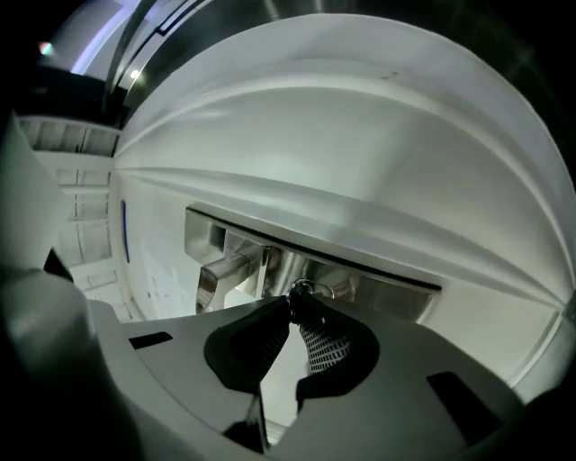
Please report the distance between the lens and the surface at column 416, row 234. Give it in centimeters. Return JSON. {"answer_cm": 7}
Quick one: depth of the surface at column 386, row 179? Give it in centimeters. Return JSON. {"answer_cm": 7}
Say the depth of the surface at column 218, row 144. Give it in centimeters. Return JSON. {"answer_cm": 10}
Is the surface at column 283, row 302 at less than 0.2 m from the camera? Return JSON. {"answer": true}
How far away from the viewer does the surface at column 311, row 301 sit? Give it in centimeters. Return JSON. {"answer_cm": 9}
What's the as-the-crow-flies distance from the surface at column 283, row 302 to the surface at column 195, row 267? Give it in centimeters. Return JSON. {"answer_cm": 17}
